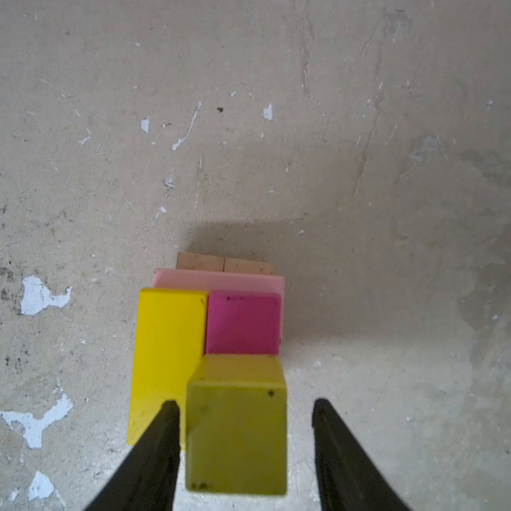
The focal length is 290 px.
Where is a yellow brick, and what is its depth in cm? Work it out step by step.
Pixel: (237, 389)
Opposite edges: (186, 424), (286, 424)
Span in pixels = 286 - 186 = 100 px
Physical span: about 2.8 cm
Depth = focal length * physical span / span in pixels = 290 * 2.8 / 100 = 8.1 cm
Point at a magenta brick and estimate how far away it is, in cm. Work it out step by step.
Pixel: (243, 331)
Opposite edges: (207, 322), (280, 324)
Span in pixels = sqrt((280 - 207)^2 + (324 - 322)^2) = 73 px
Physical span: about 2.9 cm
Depth = focal length * physical span / span in pixels = 290 * 2.9 / 73 = 11.5 cm
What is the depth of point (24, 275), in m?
0.17
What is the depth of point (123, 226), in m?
0.17
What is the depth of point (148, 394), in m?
0.12
